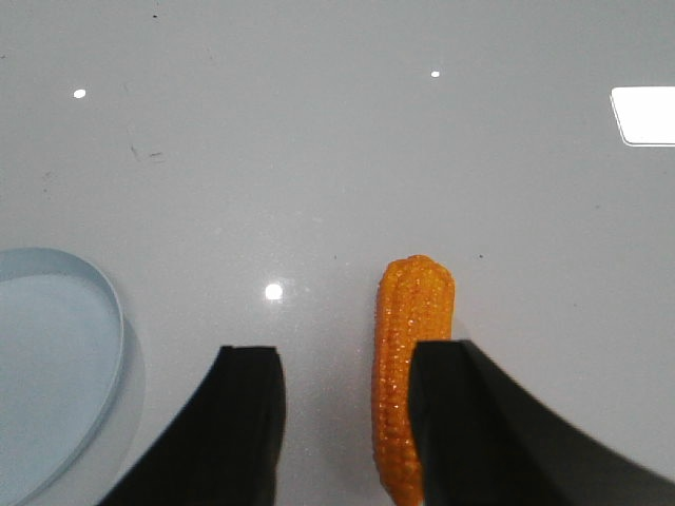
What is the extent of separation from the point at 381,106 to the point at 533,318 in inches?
8.85

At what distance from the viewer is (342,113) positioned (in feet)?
1.489

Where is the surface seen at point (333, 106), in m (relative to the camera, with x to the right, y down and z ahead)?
(0.000, -0.119, 0.460)

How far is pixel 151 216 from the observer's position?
0.403 m

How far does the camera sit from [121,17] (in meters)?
0.575

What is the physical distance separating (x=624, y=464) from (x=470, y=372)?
0.032m

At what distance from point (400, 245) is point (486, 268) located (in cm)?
6.1

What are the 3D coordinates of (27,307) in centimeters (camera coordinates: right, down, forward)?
(-21.2, 4.6, 36.3)

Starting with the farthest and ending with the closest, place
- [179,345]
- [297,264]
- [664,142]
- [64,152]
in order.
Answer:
[64,152]
[664,142]
[297,264]
[179,345]

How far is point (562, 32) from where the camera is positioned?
1.620ft

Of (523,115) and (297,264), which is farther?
(523,115)

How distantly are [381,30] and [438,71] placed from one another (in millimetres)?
87

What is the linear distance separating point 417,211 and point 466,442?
12.04 inches

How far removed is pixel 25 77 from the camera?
0.525 meters

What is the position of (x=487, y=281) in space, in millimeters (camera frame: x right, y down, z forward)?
(102, 27, 345)

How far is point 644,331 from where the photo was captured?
316 millimetres

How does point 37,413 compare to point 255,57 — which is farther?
point 255,57

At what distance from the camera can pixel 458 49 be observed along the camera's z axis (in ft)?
1.618

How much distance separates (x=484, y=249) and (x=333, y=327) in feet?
0.387

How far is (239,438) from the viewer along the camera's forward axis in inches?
3.33

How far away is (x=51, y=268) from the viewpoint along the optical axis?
1.247 ft

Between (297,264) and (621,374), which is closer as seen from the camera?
(621,374)

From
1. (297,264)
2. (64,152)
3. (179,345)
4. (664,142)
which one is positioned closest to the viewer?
(179,345)
